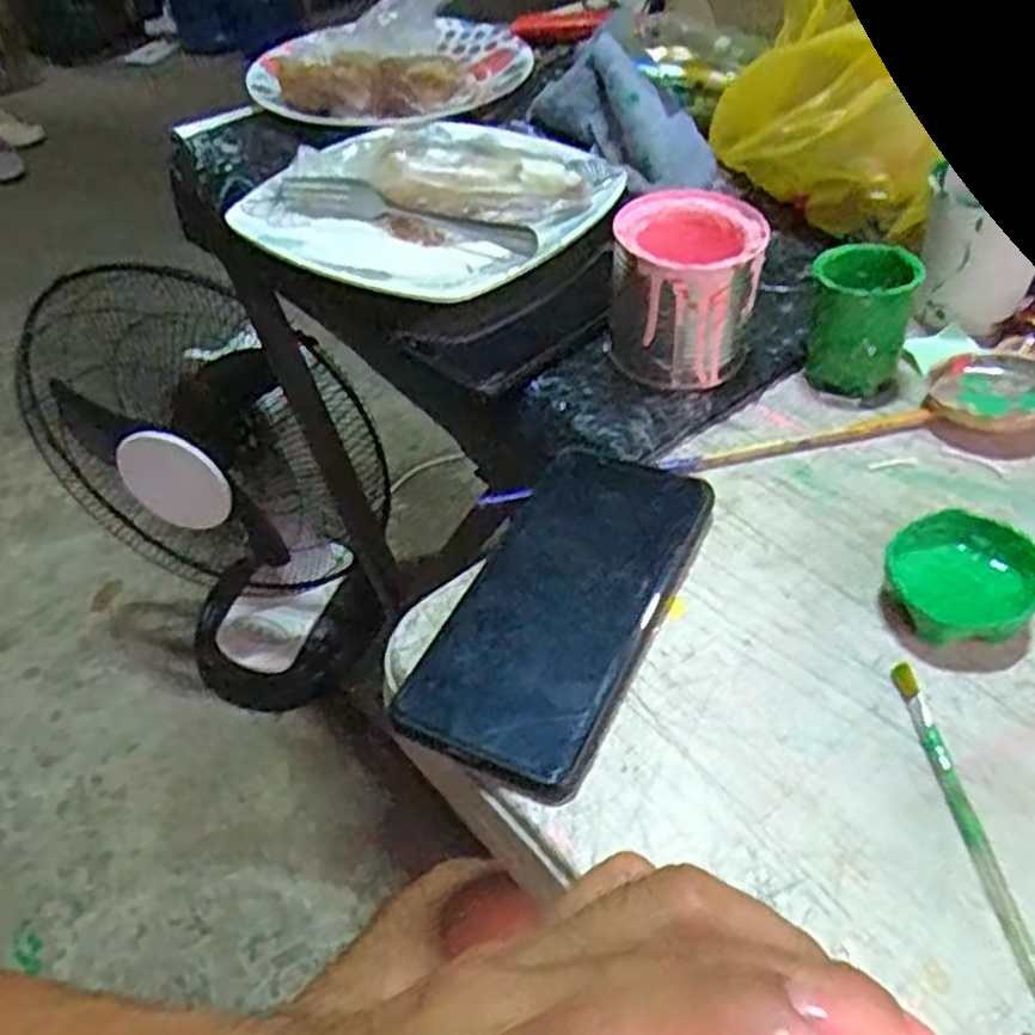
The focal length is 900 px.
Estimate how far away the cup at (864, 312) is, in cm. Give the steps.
Opposite edges: (864, 243), (864, 400)
Real size across the line of sight ≈ 7.9 cm
Size in pixels = 400 - 243 = 157 px
Depth = focal length * real size / size in pixels = 900 * 7.9 / 157 = 45.3 cm
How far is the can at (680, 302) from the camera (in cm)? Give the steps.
Opposite edges: (689, 189), (689, 390)
Real size across the line of sight ≈ 10.2 cm
Size in pixels = 390 - 189 = 201 px
Depth = focal length * real size / size in pixels = 900 * 10.2 / 201 = 45.7 cm
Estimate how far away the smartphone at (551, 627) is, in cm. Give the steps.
Opposite edges: (632, 462), (478, 770)
Real size across the line of sight ≈ 14.1 cm
Size in pixels = sqrt((632 - 478)^2 + (770 - 462)^2) = 344 px
Depth = focal length * real size / size in pixels = 900 * 14.1 / 344 = 36.9 cm
